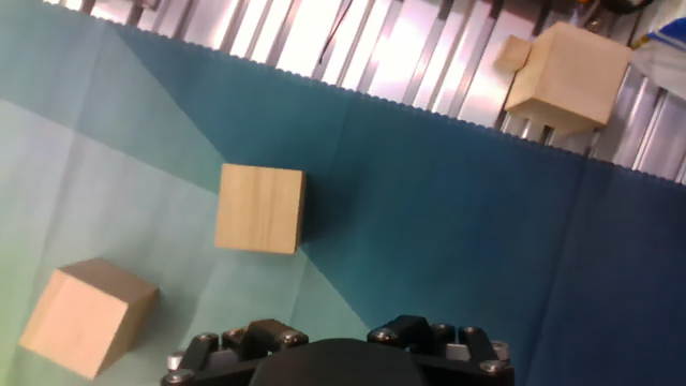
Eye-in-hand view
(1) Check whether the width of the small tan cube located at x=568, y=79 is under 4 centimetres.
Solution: no
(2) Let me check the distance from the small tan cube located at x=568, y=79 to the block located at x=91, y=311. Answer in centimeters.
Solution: 37.6 centimetres
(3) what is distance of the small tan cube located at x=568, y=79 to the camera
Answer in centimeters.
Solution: 34.7 centimetres
